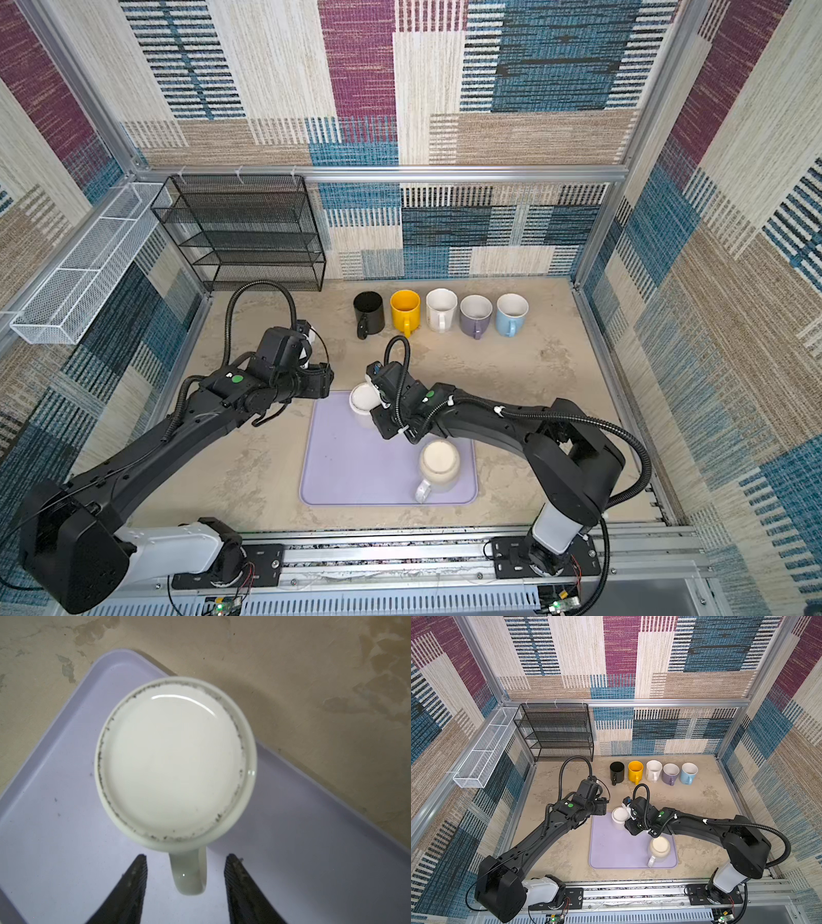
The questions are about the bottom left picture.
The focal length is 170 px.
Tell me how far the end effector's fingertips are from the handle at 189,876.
5 millimetres.
